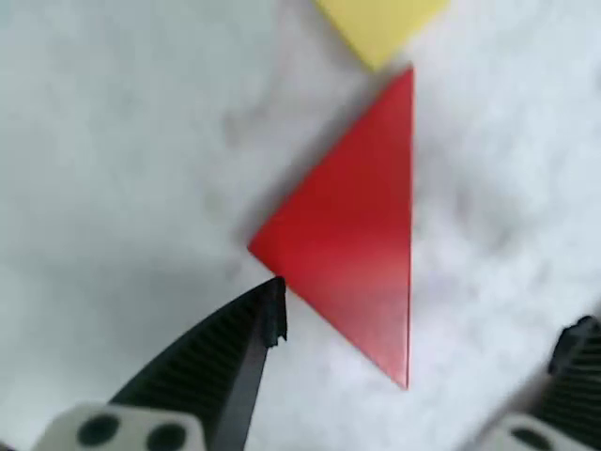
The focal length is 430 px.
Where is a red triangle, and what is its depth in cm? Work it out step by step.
Position in the image: (336, 239)
Opposite edges: (264, 225), (411, 228)
Size in pixels = √((411 - 264)² + (228 - 225)²) = 147 px
Actual size ≈ 4.8 cm
Depth = focal length · actual size / size in pixels = 430 · 4.8 / 147 = 14.0 cm
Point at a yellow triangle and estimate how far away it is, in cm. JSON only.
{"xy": [377, 27], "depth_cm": 12.2}
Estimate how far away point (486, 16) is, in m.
0.127
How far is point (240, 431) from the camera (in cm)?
9.5
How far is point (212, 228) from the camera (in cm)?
15.0
